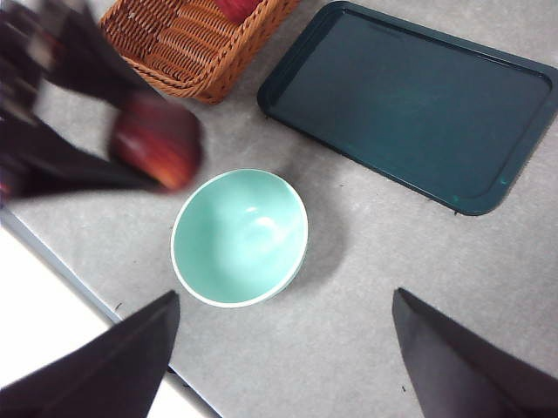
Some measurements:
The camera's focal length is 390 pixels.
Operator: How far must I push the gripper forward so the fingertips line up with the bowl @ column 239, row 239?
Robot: around 24.0 centimeters
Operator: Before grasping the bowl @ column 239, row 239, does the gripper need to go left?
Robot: yes
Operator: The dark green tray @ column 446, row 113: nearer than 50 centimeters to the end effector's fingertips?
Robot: yes
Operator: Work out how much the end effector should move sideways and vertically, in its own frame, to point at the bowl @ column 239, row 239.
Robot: left: 4.6 centimeters; down: 9.5 centimeters
